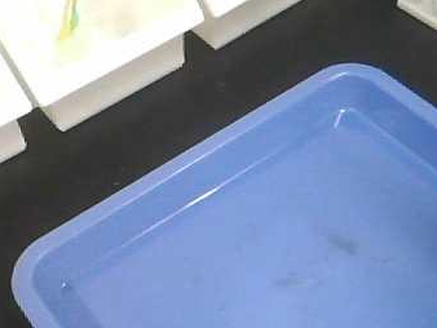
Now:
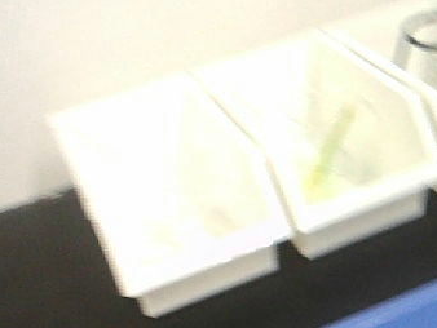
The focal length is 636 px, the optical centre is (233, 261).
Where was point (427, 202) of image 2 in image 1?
[185, 48]
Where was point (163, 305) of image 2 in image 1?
out of view
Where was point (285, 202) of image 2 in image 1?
[15, 68]
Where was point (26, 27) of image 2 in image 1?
out of view
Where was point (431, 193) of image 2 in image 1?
[188, 37]
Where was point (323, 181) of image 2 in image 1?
[74, 33]
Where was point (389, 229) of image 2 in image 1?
[150, 84]
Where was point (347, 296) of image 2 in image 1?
[108, 168]
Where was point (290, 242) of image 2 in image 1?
[41, 112]
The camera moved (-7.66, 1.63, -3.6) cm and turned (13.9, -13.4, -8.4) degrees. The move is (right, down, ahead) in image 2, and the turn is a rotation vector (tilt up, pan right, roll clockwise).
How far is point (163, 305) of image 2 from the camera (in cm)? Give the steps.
Match in image 1: out of view, so can't triangulate
Depth by eye ≈ 57.8 cm
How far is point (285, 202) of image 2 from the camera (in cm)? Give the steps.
Match in image 1: (15, 68)
Lens distortion: small
Corrected for the turn = (15, 68) rotated by (-13.9, 13.4, 8.4) degrees = (194, 216)
Disparity in x = 194 − 285 = -91 px
Pixels from centre = 194 − 233 = -39 px
Depth = (focal length × move right − pixels from centre × move ahead) ÷ disparity = (636 × (-7.66) − (-39) × (-3.6)) ÷ (-91) = (-4871.76 − 140.4) ÷ (-91) = -5012.16 ÷ (-91) = 55.1 cm
